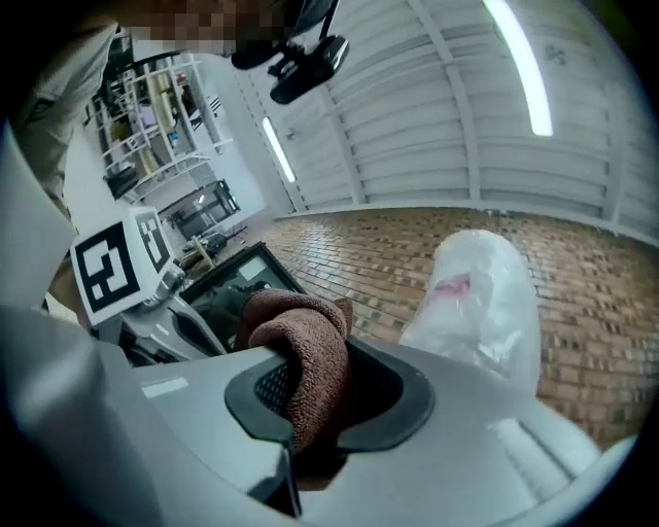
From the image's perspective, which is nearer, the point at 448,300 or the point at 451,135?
the point at 448,300

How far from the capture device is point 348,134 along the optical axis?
1.862 m

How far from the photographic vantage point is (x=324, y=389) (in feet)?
0.240

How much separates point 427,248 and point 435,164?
1.332 m

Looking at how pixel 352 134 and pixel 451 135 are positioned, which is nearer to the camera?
pixel 451 135

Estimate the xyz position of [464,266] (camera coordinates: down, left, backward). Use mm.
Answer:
(12, -237, -227)

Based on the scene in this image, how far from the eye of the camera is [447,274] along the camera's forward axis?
0.244 m

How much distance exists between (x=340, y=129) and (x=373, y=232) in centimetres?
177.4

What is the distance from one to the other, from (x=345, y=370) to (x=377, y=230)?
115.1cm

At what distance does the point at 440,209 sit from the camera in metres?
1.097

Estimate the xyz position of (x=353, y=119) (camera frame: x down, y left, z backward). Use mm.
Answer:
(-1870, -294, -1661)

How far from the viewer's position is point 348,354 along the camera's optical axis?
93 mm

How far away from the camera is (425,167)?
4.965 ft

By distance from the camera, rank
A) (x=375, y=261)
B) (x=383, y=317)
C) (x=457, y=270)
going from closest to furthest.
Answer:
(x=457, y=270), (x=383, y=317), (x=375, y=261)

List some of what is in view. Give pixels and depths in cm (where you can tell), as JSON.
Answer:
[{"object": "wrapped bottle", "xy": [480, 304]}, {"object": "cloth", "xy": [304, 354], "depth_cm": 7.4}]

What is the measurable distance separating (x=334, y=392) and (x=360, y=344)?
1.32 inches

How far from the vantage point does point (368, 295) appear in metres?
0.712

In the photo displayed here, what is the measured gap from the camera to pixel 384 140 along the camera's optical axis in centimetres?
162.1
